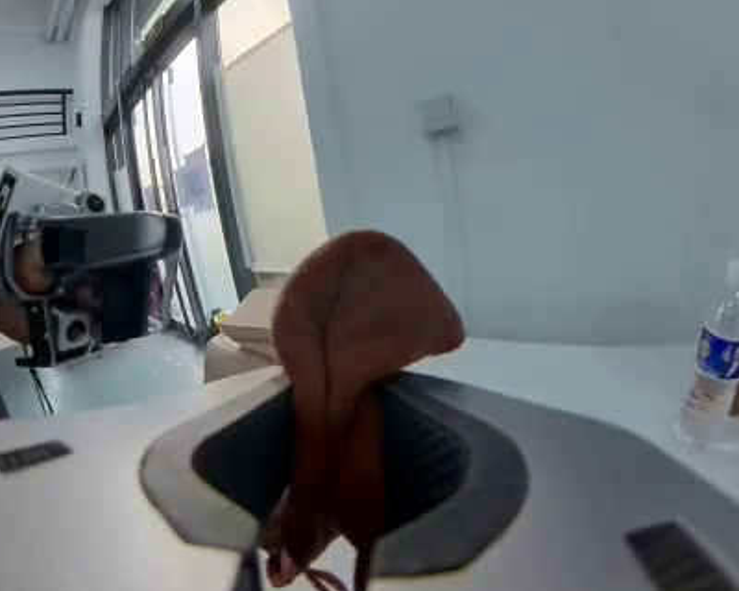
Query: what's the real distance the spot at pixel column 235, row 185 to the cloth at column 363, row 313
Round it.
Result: about 162 centimeters
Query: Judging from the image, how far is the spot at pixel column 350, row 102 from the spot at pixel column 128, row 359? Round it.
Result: about 270 centimeters
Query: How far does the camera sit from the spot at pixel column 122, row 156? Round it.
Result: about 214 centimeters
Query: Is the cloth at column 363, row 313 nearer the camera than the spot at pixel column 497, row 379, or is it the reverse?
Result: the cloth at column 363, row 313
